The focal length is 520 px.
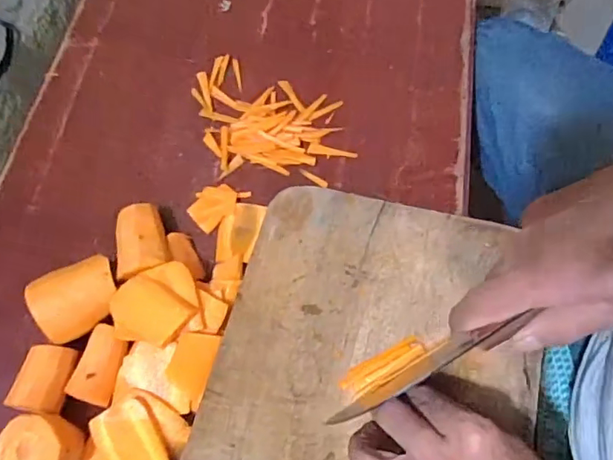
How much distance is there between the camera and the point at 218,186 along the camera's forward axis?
49.1 cm

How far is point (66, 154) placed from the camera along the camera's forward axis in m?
0.53

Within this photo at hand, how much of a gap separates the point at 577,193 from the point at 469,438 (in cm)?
15.2

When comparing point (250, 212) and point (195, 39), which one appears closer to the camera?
point (250, 212)

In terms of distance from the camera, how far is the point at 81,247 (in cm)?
47.9

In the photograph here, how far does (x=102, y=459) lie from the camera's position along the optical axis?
39.2 cm

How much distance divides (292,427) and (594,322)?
0.702 feet

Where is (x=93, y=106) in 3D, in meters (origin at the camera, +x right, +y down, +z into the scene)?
(-0.217, -0.127, 0.549)

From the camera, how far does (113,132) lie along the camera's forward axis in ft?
1.77

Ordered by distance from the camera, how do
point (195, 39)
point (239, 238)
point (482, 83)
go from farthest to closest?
1. point (195, 39)
2. point (482, 83)
3. point (239, 238)

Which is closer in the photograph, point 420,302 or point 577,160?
point 420,302

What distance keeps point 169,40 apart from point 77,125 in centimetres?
13.4

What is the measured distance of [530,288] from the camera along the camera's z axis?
0.898 feet

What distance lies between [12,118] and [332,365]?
0.56m

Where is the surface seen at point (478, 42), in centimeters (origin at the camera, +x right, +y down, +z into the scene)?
(18.2, -19.7, 53.8)

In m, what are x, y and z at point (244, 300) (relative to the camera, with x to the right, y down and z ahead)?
(-0.049, 0.056, 0.419)

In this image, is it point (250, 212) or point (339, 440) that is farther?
point (250, 212)

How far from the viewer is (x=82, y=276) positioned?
41.8 cm

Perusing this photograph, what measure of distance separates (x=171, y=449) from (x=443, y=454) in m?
0.21

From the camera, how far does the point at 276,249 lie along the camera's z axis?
433 millimetres

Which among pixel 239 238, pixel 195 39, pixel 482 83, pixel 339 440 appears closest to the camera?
pixel 339 440

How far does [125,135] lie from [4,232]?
0.464ft

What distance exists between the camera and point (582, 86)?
483mm
